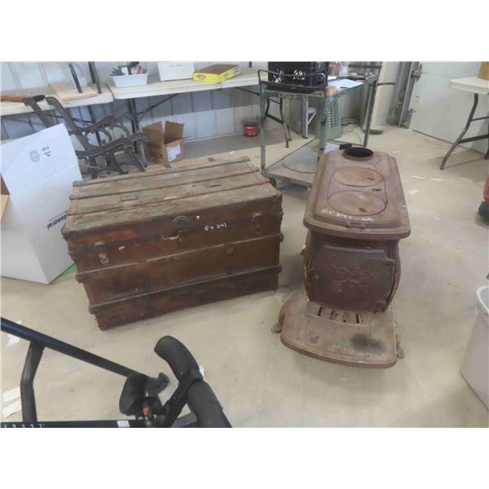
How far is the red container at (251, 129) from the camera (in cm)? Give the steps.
Edges: (251, 118), (251, 137)
Actual span ≈ 23.3 cm
Span in pixels = 137 - 118 = 19 px
Focal length ≈ 340 px
Distance from the camera = focal length * actual span / span in pixels = 340 * 23.3 / 19 = 416.9 cm
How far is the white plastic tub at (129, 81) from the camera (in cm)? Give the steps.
Edges: (112, 82), (147, 79)
Actual span ≈ 32.4 cm
Span in pixels = sqrt((147 - 112)^2 + (82 - 79)^2) = 35 px
Distance from the camera = focal length * actual span / span in pixels = 340 * 32.4 / 35 = 314.7 cm
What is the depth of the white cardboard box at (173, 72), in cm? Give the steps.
Edges: (158, 71), (194, 69)
Actual span ≈ 35.0 cm
Span in pixels = sqrt((194 - 158)^2 + (71 - 69)^2) = 36 px
Distance from the camera = focal length * actual span / span in pixels = 340 * 35.0 / 36 = 330.6 cm
